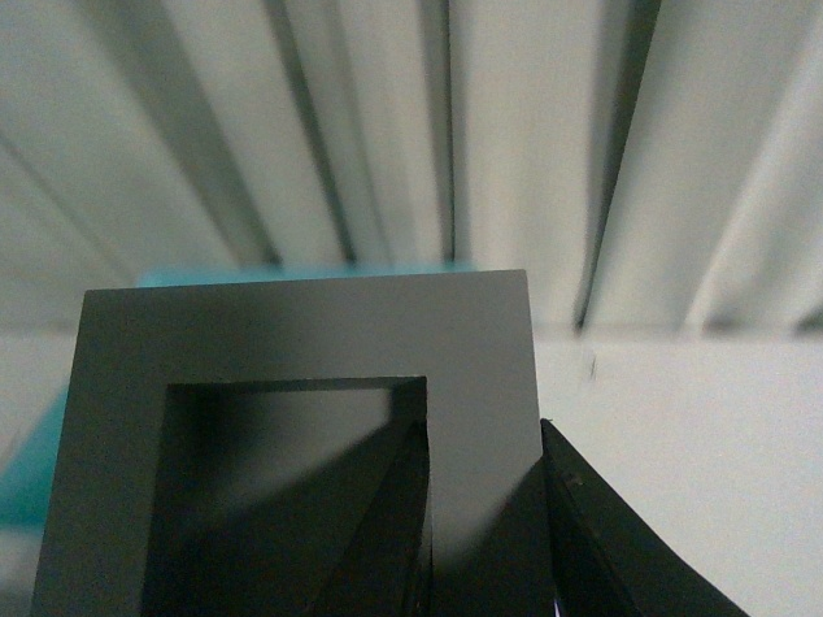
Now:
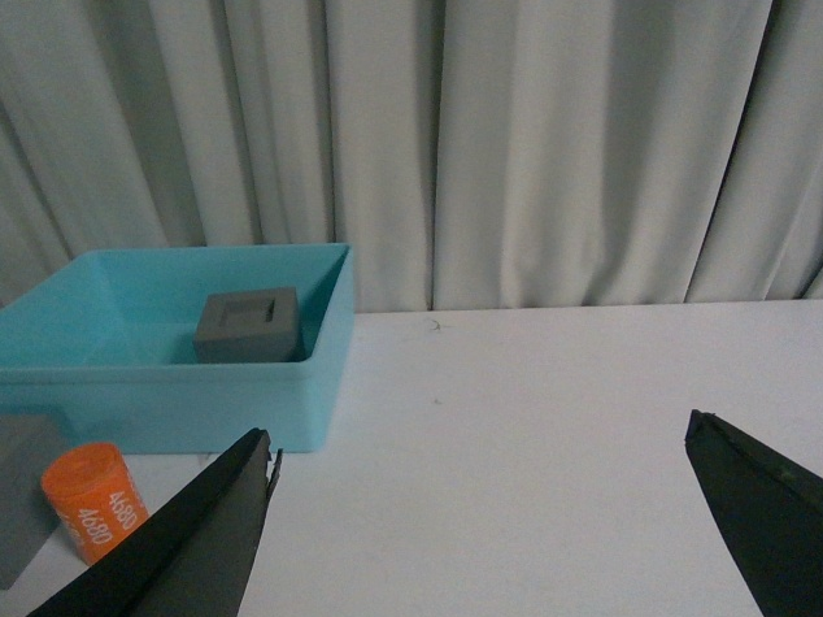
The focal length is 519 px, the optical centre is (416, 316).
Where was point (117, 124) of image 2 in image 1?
[131, 114]
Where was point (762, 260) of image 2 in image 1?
out of view
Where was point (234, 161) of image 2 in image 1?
[304, 158]
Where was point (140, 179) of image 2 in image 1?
[179, 184]
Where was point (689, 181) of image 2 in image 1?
out of view
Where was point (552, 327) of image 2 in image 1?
[761, 372]
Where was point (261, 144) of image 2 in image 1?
[342, 140]
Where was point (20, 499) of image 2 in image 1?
out of view
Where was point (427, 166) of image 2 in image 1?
[606, 155]
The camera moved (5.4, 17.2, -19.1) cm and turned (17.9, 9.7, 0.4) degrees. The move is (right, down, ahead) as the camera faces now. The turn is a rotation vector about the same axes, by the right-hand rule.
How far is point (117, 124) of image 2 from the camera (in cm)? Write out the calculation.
Match in image 1: (131, 114)
Lens distortion: small
With the camera's turn undone = (131, 114) rotated by (-17.9, -9.7, -0.4) degrees = (29, 276)
Disparity in y = 276 - 124 = 152 px
Pixels from centre = 276 - 316 = -40 px
Depth = (focal length * move down - pixels from centre * move ahead) / disparity = (519 * 17.2 - (-40) * (-19.1)) / 152 = (8926.8 - 764) / 152 = 8162.8 / 152 = 53.7 cm
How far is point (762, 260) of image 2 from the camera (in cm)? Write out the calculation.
Match in image 1: out of view, so can't triangulate
Estimated depth ~ 63.6 cm
